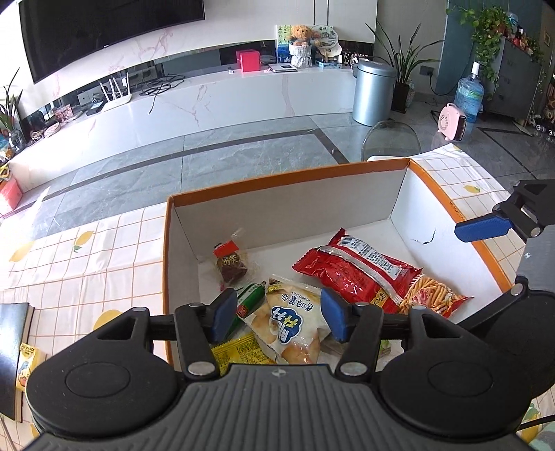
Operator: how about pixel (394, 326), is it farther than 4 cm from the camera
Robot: yes
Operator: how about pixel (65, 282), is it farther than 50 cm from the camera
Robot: no
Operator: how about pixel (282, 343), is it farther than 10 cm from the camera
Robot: yes
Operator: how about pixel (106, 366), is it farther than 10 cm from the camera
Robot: no
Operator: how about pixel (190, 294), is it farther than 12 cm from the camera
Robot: yes
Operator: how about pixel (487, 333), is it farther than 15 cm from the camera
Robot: no
